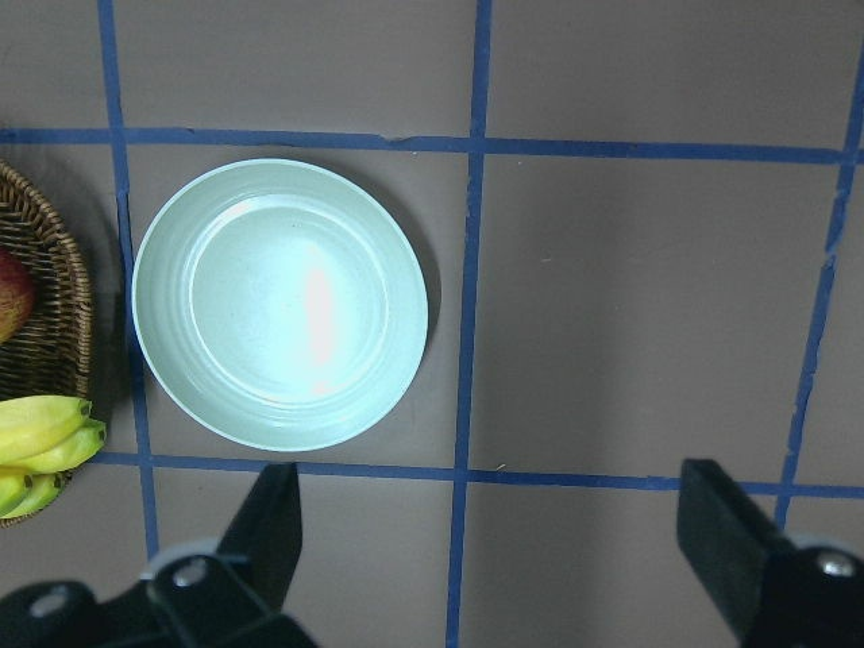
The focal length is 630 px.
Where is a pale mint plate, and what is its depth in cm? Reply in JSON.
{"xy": [281, 303], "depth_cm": 43.2}
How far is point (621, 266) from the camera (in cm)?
42.3
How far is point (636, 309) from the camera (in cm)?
43.0
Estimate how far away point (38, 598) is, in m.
0.092
